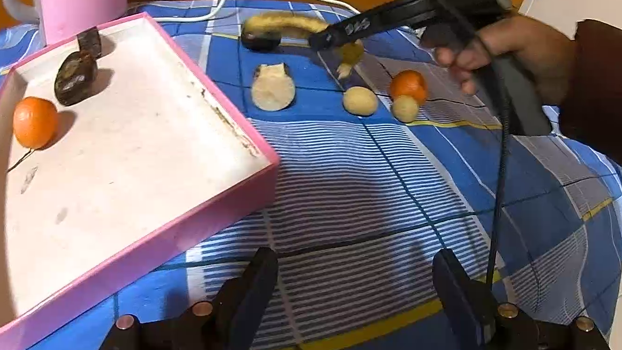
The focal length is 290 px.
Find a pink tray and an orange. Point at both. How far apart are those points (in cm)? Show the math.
Pink tray: pixel (154, 163), depth ~ 13.4 cm
Orange: pixel (409, 82), depth ~ 25.6 cm
Offset across the image ~ 18.6 cm
Depth offset = 25.6 - 13.4 = 12.2 cm
Total distance = sqrt(offset across the image**2 + depth offset**2) = sqrt(18.6**2 + 12.2**2) = 22.2 cm
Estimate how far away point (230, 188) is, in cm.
10.9
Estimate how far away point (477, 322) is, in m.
0.069
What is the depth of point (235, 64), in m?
0.239
